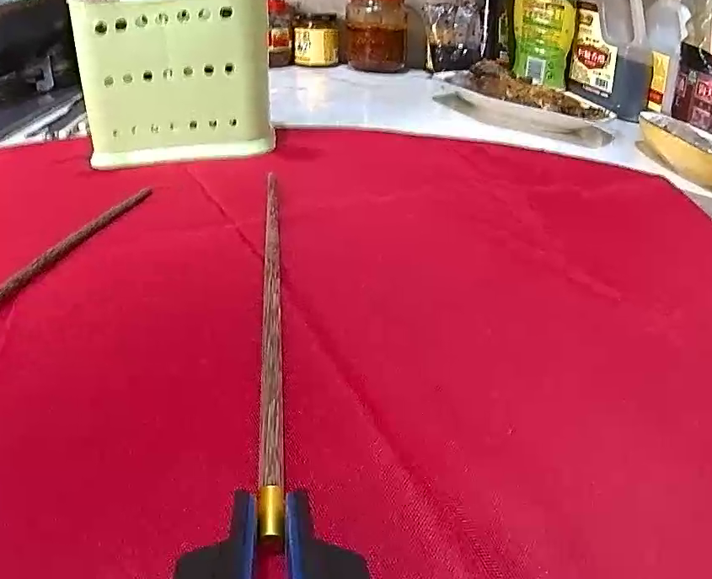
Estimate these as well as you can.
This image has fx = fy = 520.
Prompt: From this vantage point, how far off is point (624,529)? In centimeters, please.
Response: It's about 13.3 cm away.

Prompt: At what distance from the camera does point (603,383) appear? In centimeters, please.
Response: I'd estimate 18.8 cm.

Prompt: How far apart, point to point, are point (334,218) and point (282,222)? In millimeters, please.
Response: It's about 29 mm.

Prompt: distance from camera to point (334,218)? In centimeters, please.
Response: 28.4 cm.

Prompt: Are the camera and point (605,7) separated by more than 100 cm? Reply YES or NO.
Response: NO

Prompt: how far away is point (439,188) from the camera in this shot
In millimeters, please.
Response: Somewhere near 335 mm.

